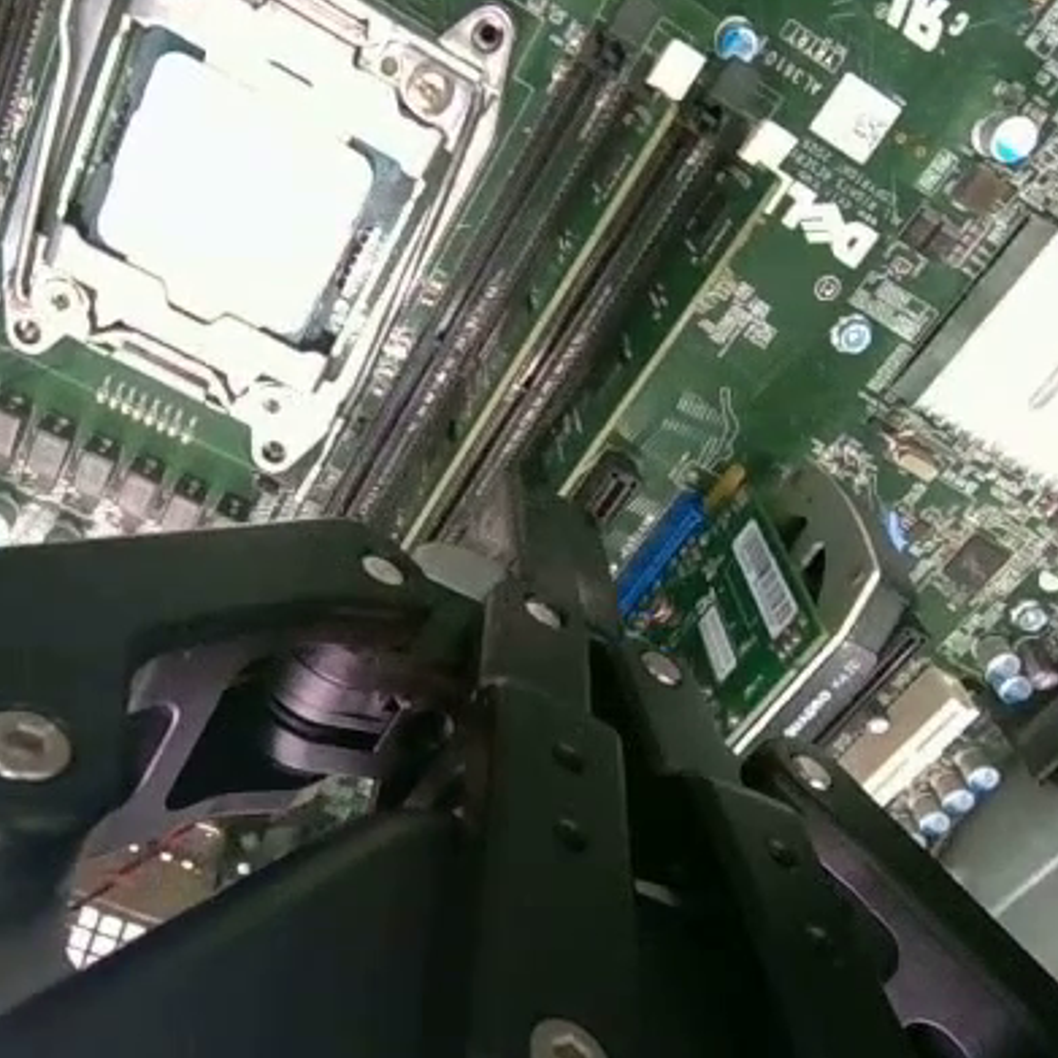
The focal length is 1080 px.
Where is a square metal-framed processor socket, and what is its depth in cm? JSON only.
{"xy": [258, 155], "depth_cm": 19.6}
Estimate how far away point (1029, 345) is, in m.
0.208
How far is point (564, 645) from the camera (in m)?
0.125
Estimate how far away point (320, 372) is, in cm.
22.0
